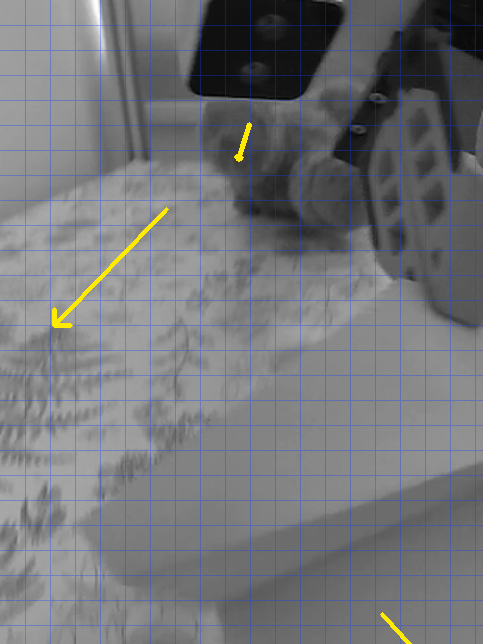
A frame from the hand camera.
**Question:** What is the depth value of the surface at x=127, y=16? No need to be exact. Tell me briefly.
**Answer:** Roughly 81 cm.

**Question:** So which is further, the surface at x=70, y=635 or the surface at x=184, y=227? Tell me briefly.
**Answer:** Looks like the surface at x=184, y=227.

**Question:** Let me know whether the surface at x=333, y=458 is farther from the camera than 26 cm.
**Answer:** no

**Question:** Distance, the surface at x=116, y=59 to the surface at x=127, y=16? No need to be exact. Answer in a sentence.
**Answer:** That's roughly 5 cm.

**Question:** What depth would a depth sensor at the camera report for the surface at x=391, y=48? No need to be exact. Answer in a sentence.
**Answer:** That's 19 cm.

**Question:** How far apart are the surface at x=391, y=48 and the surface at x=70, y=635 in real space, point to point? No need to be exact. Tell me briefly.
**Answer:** approx 21 cm

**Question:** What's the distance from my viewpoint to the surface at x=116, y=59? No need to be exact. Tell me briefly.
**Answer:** Depth: 83 cm.

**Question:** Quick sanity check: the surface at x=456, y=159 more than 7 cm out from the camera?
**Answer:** yes

